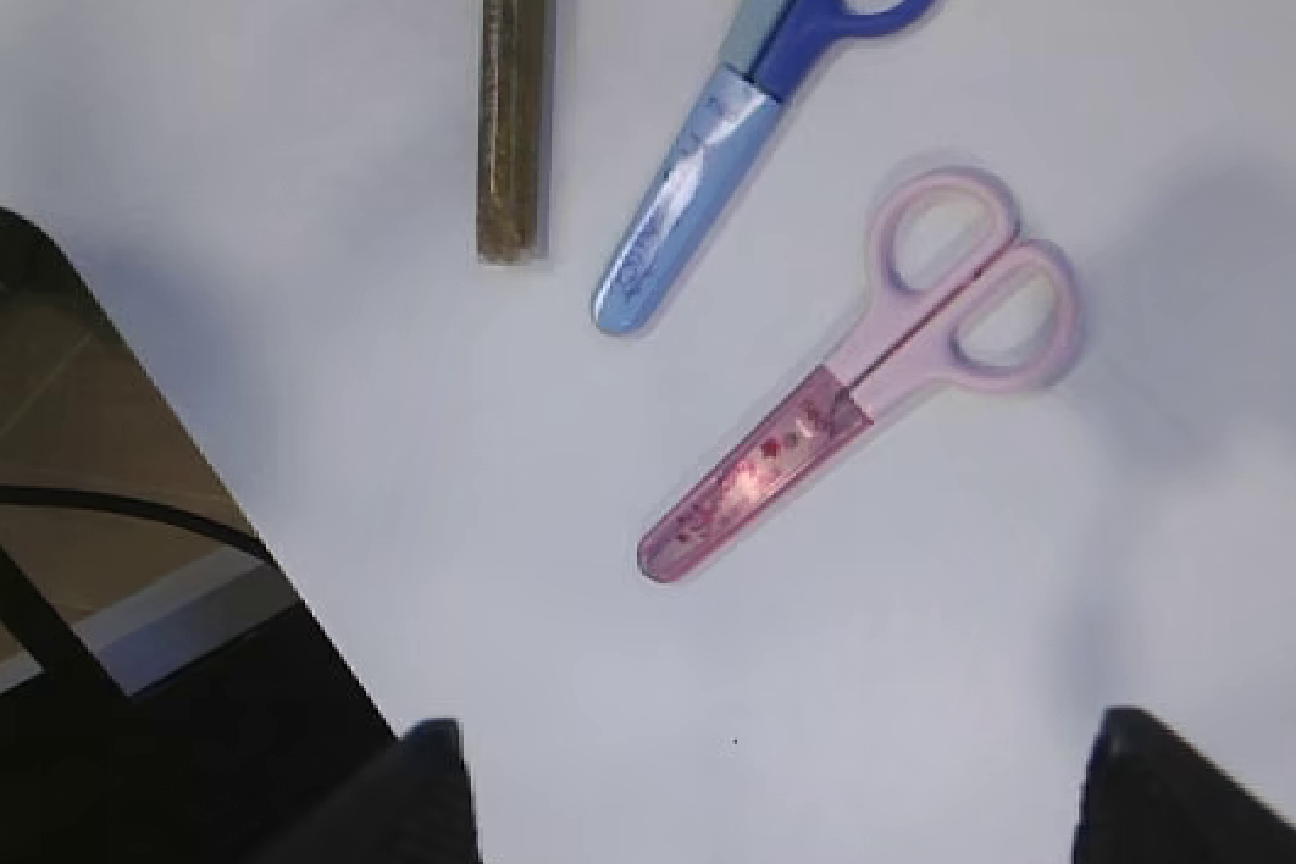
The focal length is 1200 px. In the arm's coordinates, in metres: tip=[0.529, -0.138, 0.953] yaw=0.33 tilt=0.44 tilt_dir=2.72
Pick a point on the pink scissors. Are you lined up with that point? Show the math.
Pink scissors: at (899, 360)
Where the gripper would land: (982, 518)
Offset right in the image ≈ -0.020 m
Offset up in the image ≈ 0.037 m
Image right, in the arm's axes = (cos(yaw), sin(yaw)) = (cos(0.33), sin(0.33)) = (0.946, 0.324)
Image up, in the arm's axes = (-sin(yaw), cos(yaw)) = (-0.324, 0.946)
Move = offset right × image right + offset up × image up = -0.020 × (0.946, 0.324) + 0.037 × (-0.324, 0.946) = (-0.031, 0.029) m
Target = tip + move = (0.529, -0.138) + (-0.031, 0.029) = (0.498, -0.109) m
Distance to move = √((-0.031)² + 0.029²) = 0.042 m
Lined up (within 0.02 m)? 0.042 ≥ 0.02, so no
